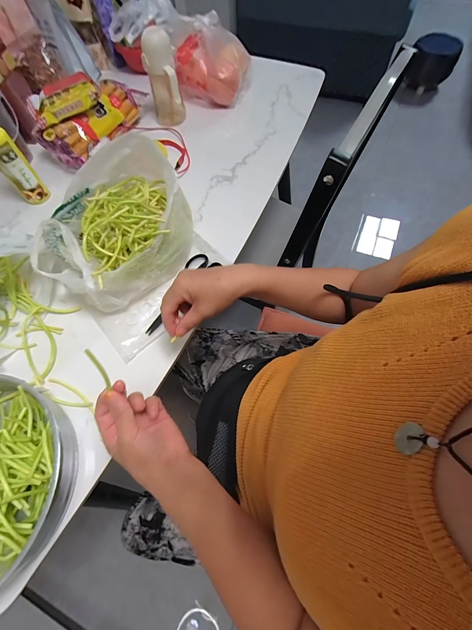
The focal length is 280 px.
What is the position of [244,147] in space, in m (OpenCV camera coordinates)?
(0.020, -0.495, 0.836)

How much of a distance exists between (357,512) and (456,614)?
6.0 centimetres

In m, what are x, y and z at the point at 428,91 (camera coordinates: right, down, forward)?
(1.228, -1.439, 1.869)

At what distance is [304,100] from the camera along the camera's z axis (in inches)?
29.46

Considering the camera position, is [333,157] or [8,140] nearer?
[333,157]

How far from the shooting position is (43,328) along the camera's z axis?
0.47m

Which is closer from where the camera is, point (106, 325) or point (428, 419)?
point (428, 419)

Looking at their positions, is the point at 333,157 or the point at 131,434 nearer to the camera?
the point at 131,434

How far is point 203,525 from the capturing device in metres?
0.27

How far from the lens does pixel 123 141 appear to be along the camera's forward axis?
462 mm

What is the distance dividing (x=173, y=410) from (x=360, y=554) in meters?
0.98

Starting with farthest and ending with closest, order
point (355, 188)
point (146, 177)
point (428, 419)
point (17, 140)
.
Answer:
point (355, 188)
point (17, 140)
point (146, 177)
point (428, 419)

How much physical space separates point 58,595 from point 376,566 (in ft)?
3.95

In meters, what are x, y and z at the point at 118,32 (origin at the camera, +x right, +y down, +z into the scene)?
(-0.305, -0.727, 0.722)

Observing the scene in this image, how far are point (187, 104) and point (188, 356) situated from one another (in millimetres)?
661

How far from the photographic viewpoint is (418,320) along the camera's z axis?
8.65 inches

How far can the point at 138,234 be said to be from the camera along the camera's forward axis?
44.6 cm

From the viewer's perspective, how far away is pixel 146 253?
451 mm

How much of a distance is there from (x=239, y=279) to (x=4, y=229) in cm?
49.8

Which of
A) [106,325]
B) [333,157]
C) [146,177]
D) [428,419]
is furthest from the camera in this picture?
[146,177]

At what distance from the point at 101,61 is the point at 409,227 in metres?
1.63

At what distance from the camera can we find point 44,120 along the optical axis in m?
0.59

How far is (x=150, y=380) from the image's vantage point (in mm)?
435
